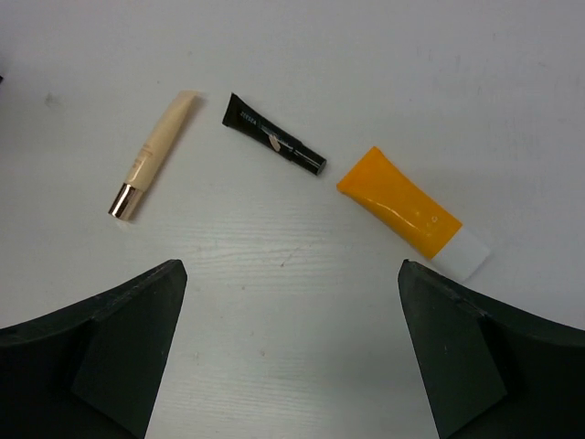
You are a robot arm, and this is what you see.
Operator: If this image were displayed mirrored, would the beige makeup tube at 155,150 show up on the left or right half?
Robot: Right
Operator: Scanning sideways across the image, starting from which edge, right or left, would the gold cap at 129,197 turn up later?
Robot: Right
Operator: Starting from the middle of the photo, should the arm slide left or right to touch the gold cap at 129,197?
Robot: Left
Operator: Which way should a virtual pan shift the view, left or right, so that the beige makeup tube at 155,150 drifts toward the edge?
Robot: Right
